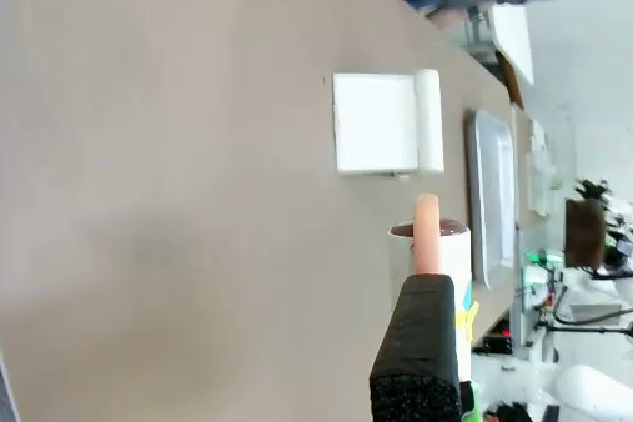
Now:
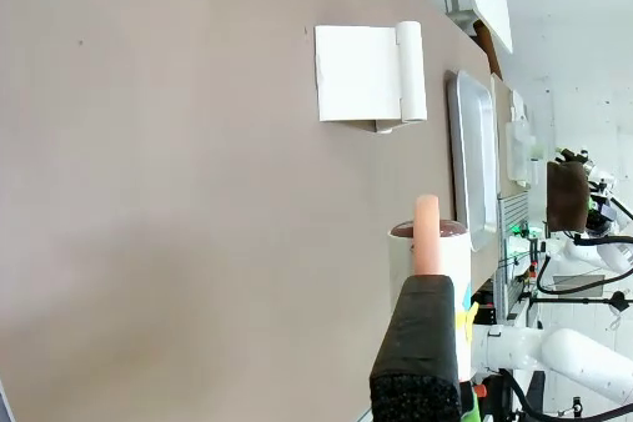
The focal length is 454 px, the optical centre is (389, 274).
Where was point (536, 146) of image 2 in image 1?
[556, 175]
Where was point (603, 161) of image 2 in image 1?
[623, 191]
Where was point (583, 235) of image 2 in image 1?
[600, 270]
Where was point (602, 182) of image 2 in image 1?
[619, 217]
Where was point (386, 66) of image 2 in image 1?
[403, 115]
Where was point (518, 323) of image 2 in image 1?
[534, 355]
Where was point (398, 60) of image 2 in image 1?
[416, 109]
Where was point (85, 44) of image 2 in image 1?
[106, 104]
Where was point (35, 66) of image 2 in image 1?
[57, 127]
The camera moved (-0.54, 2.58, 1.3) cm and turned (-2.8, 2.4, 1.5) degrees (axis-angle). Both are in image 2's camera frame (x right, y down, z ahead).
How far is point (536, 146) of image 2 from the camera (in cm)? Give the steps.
In image 1: (556, 175)
Lens distortion: too large to triangulate
Depth by eye ≈ 271.2 cm
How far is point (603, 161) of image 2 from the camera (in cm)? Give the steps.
In image 1: (623, 191)
Lens distortion: too large to triangulate
Depth by eye ≈ 369.2 cm
